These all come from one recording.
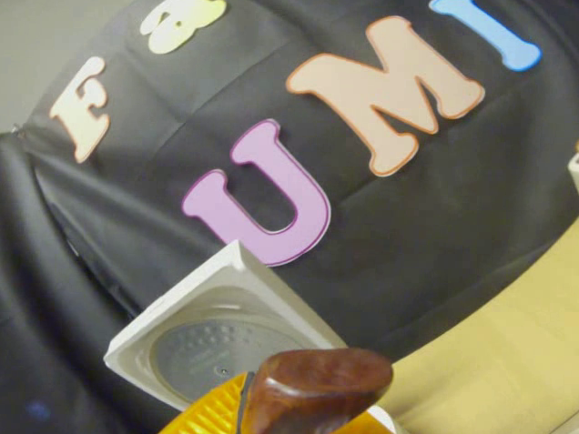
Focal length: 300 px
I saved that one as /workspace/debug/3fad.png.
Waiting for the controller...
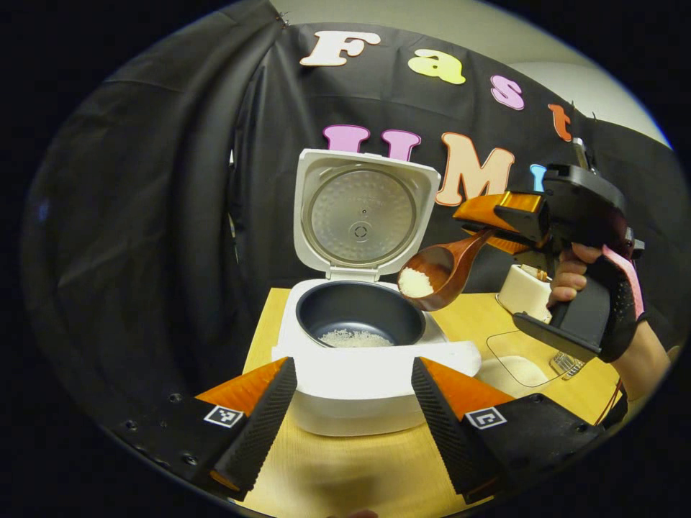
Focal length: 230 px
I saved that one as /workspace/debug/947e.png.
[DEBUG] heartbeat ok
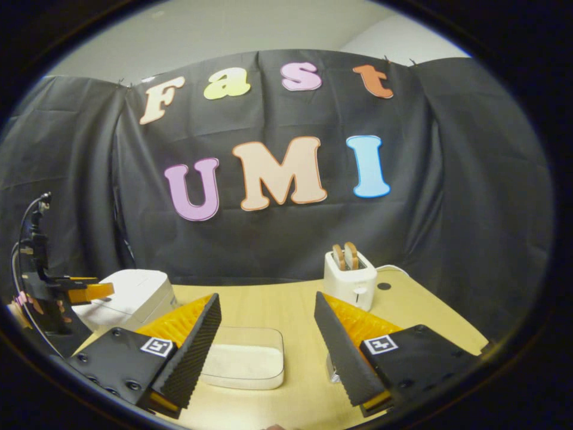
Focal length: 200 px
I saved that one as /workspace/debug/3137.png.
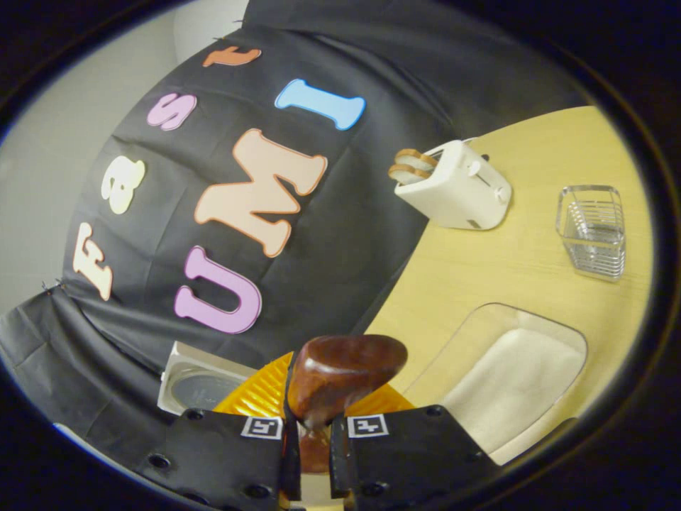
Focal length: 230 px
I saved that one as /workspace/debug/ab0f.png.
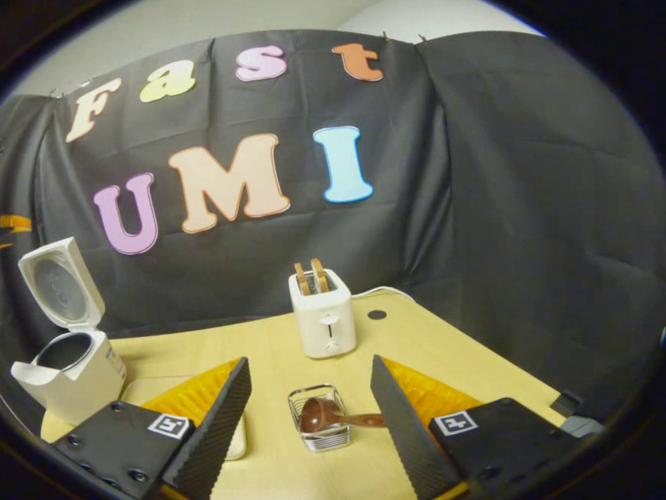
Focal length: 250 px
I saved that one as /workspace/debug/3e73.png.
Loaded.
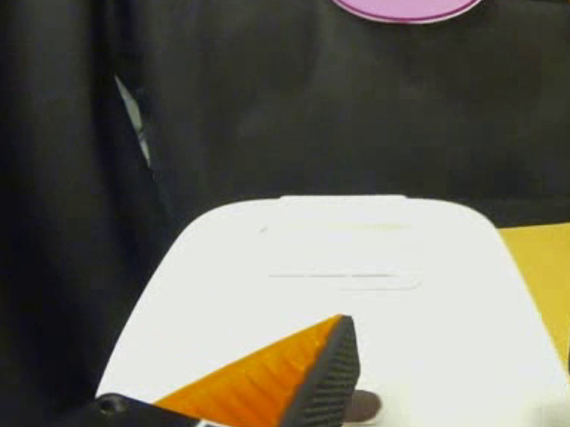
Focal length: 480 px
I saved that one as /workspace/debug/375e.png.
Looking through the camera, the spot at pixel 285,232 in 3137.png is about eighty-one centimetres away.
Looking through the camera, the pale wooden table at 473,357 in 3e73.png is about forty-three centimetres away.
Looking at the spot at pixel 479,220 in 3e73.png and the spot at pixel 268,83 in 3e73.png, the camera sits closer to the spot at pixel 268,83 in 3e73.png.
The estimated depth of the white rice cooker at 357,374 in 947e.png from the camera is seventeen centimetres.
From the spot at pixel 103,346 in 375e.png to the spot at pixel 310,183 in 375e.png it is forty-eight centimetres.
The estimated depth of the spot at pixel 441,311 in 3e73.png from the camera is ninety-five centimetres.
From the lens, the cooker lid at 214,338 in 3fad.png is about twenty-three centimetres away.
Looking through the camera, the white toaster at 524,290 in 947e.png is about fifty-six centimetres away.
